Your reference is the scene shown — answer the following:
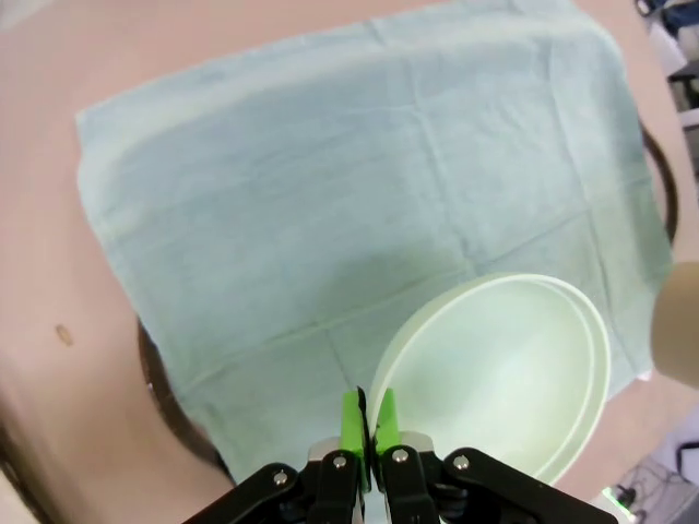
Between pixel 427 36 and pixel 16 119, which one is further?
pixel 427 36

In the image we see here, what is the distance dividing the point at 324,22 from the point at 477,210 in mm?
158

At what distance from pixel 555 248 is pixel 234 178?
221 millimetres

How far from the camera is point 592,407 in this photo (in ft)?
0.527

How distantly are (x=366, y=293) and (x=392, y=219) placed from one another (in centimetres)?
4.7

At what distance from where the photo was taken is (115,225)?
0.648 ft

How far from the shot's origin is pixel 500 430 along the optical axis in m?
0.168

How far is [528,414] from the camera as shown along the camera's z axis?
6.59 inches

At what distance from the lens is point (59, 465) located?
0.660 feet

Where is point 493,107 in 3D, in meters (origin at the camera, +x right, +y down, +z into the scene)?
(0.103, -0.112, 0.244)

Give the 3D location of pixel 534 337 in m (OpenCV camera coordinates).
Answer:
(0.084, 0.030, 0.159)

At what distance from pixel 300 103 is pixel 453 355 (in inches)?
6.36

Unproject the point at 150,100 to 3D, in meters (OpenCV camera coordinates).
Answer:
(-0.112, -0.098, 0.196)

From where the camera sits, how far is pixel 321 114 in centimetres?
22.3

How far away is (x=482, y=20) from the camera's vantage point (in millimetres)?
239

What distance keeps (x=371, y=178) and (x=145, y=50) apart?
0.530 ft

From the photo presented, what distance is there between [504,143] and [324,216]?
0.437 feet

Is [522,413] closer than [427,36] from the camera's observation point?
Yes

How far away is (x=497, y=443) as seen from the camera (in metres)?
0.168

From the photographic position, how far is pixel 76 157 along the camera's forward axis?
0.188 metres

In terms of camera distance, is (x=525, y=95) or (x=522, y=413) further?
(x=525, y=95)
